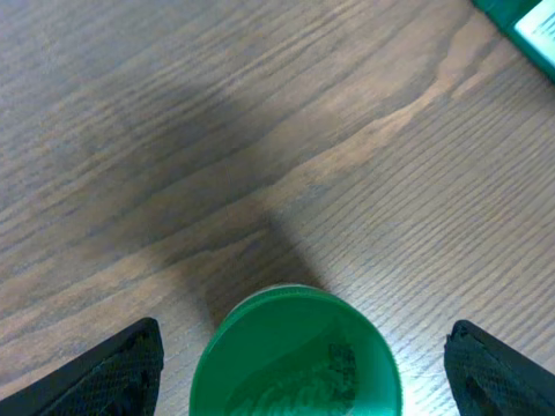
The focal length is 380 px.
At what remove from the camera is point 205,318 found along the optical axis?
0.20 m

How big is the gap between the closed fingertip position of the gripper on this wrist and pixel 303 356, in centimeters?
1.6

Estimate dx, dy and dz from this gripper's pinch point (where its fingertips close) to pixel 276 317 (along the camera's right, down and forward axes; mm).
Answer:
(-5, -1, 16)

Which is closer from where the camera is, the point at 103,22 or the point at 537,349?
the point at 537,349

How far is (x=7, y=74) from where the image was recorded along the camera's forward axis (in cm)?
22.0

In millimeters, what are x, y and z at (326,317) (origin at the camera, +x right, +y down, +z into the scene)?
(15, 32, 111)

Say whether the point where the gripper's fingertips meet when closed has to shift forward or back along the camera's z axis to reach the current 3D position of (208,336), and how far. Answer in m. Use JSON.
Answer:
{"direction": "forward", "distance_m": 0.101}

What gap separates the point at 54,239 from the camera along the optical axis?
0.670 ft

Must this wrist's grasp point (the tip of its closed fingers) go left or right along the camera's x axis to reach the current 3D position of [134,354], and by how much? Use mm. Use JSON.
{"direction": "left", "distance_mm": 37}

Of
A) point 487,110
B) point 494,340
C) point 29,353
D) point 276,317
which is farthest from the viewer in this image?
point 487,110

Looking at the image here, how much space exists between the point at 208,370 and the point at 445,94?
202 millimetres

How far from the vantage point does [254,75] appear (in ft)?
0.73

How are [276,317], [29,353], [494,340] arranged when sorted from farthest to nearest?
1. [29,353]
2. [276,317]
3. [494,340]

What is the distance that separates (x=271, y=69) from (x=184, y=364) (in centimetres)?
17.0

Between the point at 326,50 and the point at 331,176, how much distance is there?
79mm

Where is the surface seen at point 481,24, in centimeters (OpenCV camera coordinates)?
(13.0, -11.7, 22.9)

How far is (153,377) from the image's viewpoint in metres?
0.10

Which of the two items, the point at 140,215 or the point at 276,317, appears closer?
the point at 276,317

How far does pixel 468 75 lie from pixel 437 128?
4.2 centimetres

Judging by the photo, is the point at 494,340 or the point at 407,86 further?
the point at 407,86

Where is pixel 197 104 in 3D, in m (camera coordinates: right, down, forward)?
(-0.046, -0.059, 0.218)

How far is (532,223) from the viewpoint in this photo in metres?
0.21

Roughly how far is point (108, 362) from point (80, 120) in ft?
0.59

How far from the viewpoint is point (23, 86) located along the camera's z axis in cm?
21.9

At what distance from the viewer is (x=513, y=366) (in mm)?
66

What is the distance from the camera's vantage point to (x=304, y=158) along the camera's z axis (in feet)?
0.70

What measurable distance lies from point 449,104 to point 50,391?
9.06 inches
